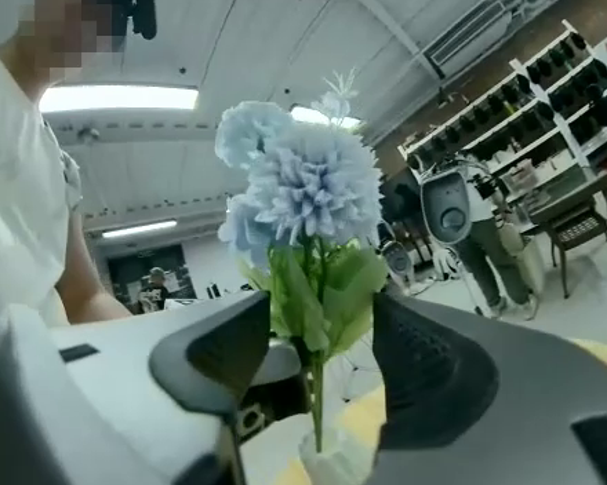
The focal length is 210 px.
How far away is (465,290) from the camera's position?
193.9cm

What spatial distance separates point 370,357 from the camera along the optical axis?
6.092 feet

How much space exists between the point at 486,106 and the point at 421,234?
221.6 cm

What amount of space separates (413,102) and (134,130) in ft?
13.098

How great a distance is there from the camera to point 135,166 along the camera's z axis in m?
2.155

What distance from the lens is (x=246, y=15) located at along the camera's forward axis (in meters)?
0.987

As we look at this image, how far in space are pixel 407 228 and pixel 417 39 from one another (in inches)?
115.18

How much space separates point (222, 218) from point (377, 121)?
4.056 metres

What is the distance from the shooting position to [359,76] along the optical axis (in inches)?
81.34

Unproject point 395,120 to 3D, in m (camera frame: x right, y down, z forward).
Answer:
(1.641, -2.133, 3.068)

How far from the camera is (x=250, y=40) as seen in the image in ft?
4.029

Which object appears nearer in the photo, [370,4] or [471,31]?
[370,4]

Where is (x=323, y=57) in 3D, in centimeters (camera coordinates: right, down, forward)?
(17.9, -192.6, 163.5)

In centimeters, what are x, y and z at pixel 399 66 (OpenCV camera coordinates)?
(132.4, -238.9, 204.3)

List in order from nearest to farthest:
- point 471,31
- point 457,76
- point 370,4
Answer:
point 370,4, point 471,31, point 457,76

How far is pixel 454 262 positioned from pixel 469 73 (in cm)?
283.8

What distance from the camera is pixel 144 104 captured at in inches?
43.04

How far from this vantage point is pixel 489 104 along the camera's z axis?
1.590 meters

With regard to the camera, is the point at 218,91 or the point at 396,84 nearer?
the point at 218,91

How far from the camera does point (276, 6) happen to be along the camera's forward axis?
0.966 meters

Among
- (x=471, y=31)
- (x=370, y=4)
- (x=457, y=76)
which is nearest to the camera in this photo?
(x=370, y=4)

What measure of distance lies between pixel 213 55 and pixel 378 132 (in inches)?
123.33

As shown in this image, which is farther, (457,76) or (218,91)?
(457,76)
